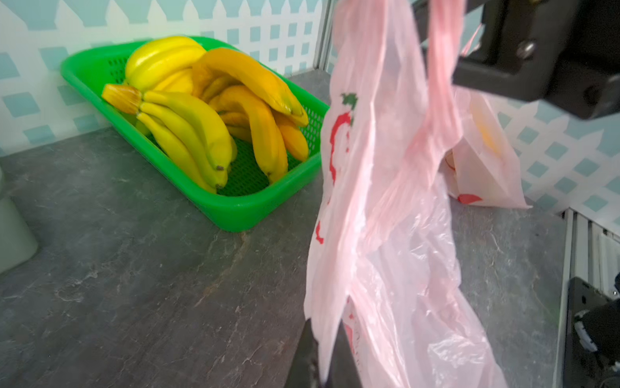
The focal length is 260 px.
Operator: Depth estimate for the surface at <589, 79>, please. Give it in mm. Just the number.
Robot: 106
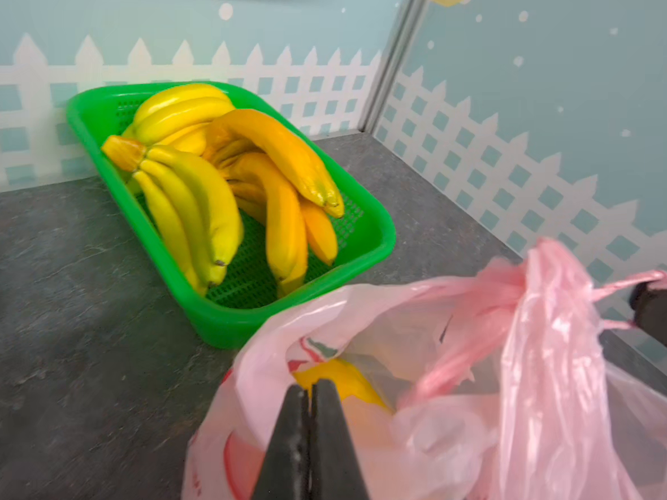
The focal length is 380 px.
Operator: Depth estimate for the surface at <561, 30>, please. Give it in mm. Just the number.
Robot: 589
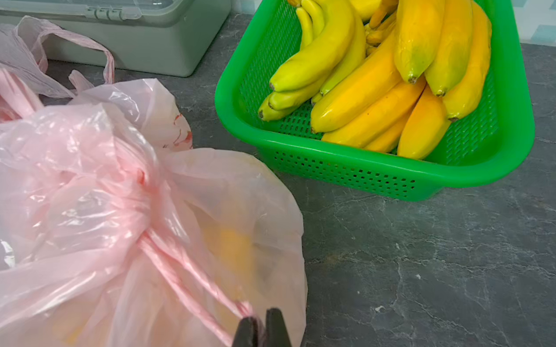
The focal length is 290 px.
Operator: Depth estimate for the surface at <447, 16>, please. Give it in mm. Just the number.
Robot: 277
